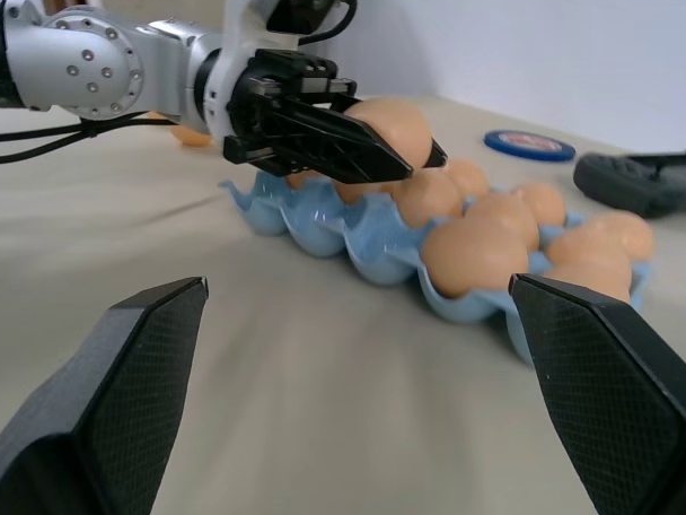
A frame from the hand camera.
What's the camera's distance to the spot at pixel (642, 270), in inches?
9.1 inches
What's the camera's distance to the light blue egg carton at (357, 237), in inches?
9.5 inches
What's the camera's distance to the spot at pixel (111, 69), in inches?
9.5 inches
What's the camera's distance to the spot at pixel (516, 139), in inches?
23.8 inches
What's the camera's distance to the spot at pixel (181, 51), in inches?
9.8 inches
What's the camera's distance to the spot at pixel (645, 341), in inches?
2.7 inches
